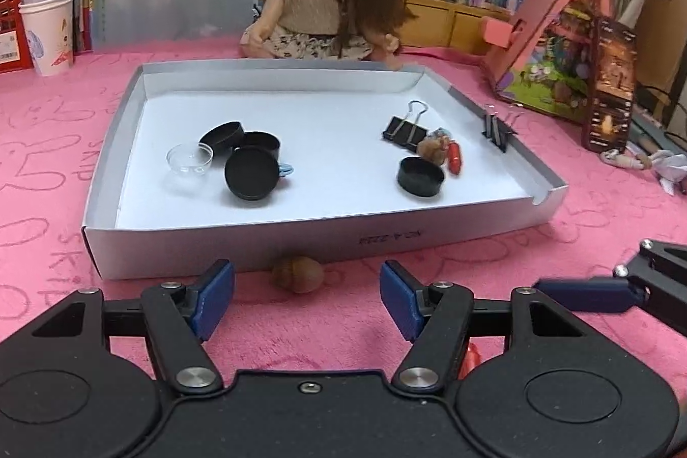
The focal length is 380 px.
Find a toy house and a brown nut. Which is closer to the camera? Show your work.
Toy house: pixel (562, 48), depth ≈ 40.1 cm
Brown nut: pixel (297, 274), depth ≈ 17.3 cm
Depths: 17.3 < 40.1
Closer: brown nut
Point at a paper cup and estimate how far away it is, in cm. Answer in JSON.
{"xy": [47, 7], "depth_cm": 33.9}
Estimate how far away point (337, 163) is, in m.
0.28
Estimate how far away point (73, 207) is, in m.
0.21
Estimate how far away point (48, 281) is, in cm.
16.1
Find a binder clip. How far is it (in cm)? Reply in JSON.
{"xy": [404, 133], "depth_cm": 31.1}
